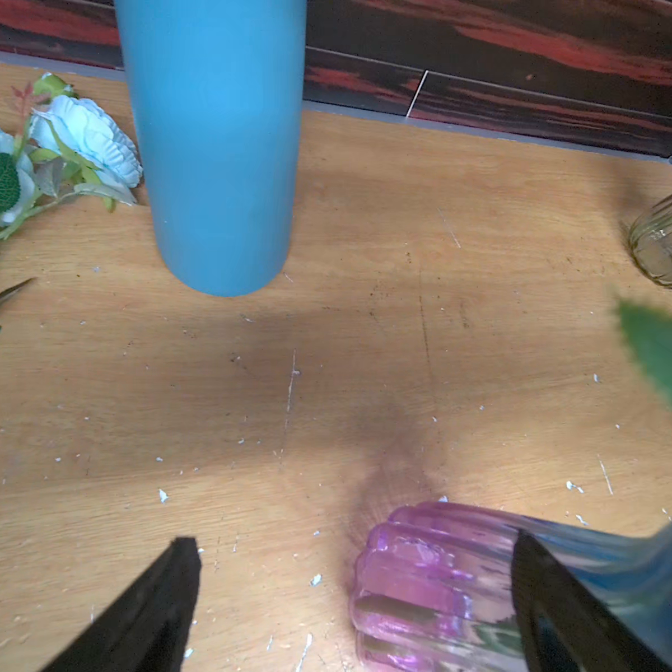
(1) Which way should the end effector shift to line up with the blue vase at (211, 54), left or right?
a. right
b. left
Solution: b
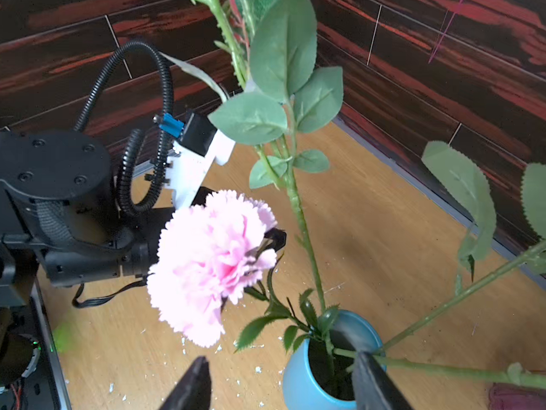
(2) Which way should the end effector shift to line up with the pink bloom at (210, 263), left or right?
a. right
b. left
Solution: b
